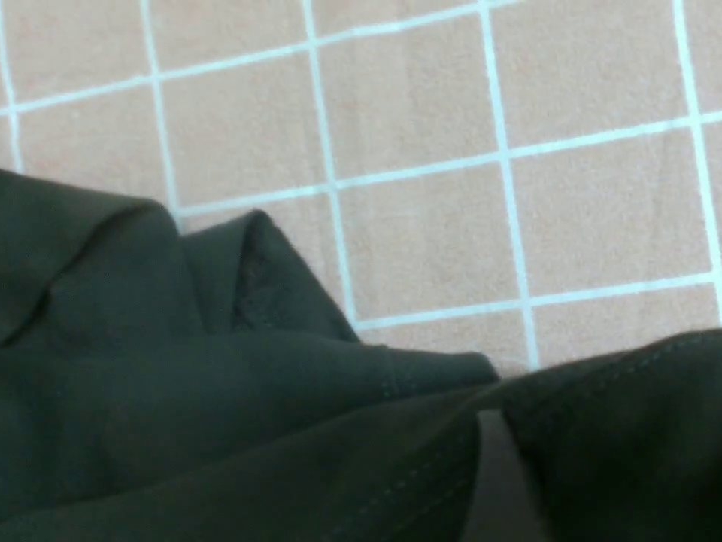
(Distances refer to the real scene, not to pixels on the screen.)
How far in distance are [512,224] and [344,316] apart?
0.179 feet

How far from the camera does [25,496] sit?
0.198 metres

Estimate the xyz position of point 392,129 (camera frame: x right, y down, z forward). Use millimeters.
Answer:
(9, -40, 194)

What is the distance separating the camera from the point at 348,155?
0.645ft

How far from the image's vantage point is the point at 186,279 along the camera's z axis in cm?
19.9

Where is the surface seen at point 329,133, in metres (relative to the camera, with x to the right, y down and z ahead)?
(-0.009, -0.040, 0.198)

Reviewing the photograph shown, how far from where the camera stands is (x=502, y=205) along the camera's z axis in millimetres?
187

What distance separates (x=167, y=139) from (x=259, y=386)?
80 mm

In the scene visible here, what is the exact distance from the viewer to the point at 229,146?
205 mm

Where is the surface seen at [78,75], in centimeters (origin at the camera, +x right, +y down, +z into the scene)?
(-8.7, -6.0, 21.5)

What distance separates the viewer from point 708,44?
17.5 centimetres

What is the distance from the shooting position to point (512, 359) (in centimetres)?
18.8

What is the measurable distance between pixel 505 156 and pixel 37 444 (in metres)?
0.156

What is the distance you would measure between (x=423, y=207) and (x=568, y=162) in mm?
41

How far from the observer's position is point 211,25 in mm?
206

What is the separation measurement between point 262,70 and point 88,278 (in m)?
0.078

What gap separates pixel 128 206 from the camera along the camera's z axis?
0.200 metres

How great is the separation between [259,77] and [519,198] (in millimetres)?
84
